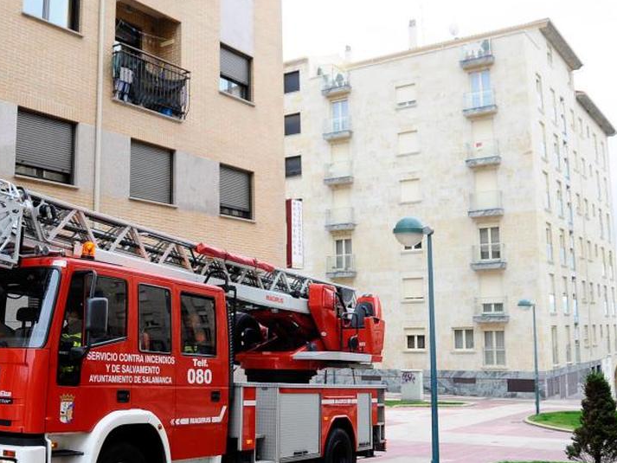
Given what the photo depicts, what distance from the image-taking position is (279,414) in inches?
406

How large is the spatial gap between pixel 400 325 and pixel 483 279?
552cm

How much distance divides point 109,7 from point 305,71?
36361mm

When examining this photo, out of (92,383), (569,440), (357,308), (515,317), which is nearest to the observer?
(92,383)

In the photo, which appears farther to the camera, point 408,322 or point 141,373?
point 408,322

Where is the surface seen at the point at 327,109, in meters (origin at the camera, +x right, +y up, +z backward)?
(1.20, 7.96, -50.88)

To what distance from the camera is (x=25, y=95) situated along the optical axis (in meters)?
14.2

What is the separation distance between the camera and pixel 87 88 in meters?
15.5

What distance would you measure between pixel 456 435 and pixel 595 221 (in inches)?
1726

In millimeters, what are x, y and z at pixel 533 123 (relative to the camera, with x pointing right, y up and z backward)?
(12590, 6098, -45078)

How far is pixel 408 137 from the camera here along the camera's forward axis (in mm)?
48216

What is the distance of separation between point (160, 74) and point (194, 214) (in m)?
3.28

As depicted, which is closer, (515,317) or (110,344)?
(110,344)

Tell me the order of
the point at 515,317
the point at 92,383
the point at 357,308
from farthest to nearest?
the point at 515,317 → the point at 357,308 → the point at 92,383

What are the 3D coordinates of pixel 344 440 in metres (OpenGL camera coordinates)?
(0.55, -3.21, -12.06)

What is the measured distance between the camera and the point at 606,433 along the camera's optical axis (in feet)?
39.1

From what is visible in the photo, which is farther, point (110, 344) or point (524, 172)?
point (524, 172)

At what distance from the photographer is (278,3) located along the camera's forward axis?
2179cm

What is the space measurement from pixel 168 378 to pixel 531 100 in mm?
40200

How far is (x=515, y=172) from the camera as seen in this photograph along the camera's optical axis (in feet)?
148

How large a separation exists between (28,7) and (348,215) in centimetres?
3593

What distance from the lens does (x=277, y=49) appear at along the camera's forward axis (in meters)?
21.4

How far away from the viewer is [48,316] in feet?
24.1
